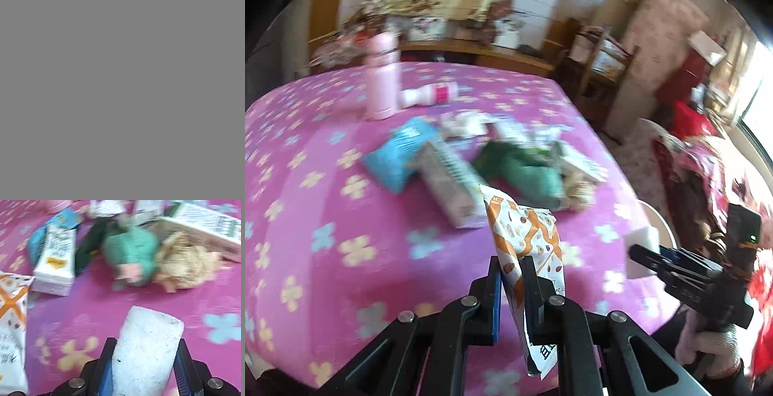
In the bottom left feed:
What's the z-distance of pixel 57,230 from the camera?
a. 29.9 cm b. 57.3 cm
a
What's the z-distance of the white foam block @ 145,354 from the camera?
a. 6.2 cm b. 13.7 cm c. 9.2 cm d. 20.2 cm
c
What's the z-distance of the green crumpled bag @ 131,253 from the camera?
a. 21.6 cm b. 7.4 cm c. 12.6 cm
a
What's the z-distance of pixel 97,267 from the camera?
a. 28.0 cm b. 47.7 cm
a
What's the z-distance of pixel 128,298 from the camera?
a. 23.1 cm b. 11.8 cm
a
